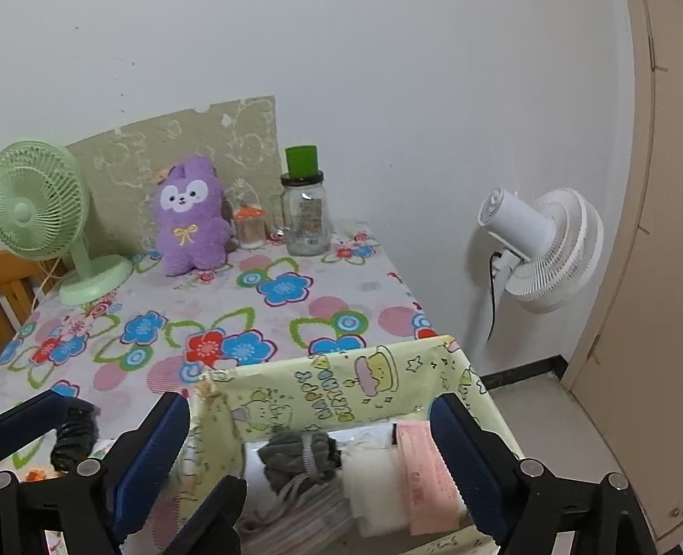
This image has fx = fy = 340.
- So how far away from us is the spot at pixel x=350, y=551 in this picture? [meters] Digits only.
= 0.171
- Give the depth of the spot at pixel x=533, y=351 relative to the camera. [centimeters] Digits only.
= 112.0
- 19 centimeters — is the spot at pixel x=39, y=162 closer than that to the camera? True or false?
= False.
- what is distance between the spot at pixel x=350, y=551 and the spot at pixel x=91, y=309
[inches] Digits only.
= 21.8
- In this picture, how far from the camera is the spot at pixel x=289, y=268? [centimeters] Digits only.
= 55.7
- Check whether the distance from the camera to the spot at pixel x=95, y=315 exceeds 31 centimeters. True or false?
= True.
